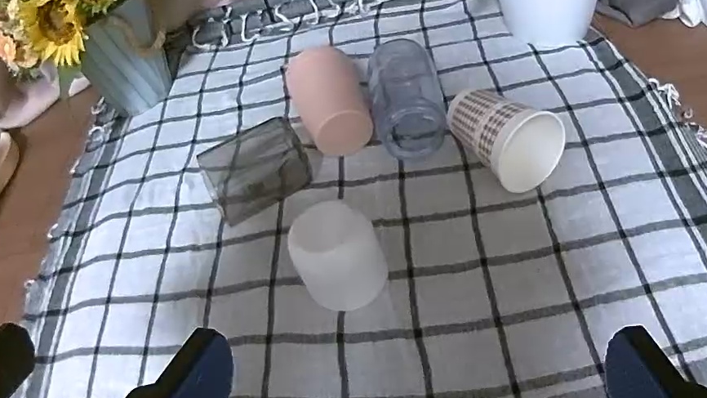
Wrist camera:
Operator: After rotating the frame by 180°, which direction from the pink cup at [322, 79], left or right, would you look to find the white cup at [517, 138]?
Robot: left
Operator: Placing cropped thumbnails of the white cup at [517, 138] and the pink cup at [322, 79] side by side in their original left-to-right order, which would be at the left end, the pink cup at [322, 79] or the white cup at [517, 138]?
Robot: the pink cup
